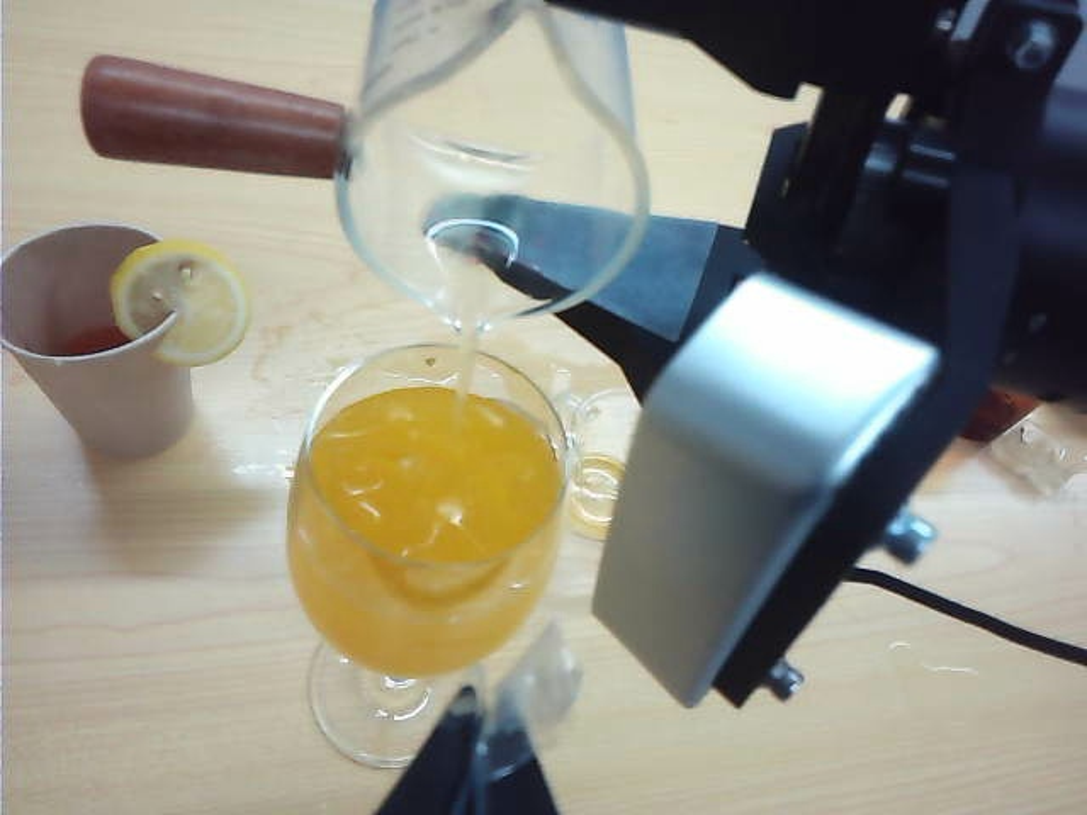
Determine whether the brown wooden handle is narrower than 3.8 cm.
Yep.
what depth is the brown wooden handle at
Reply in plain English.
The camera is separated from the brown wooden handle by 14.2 cm.
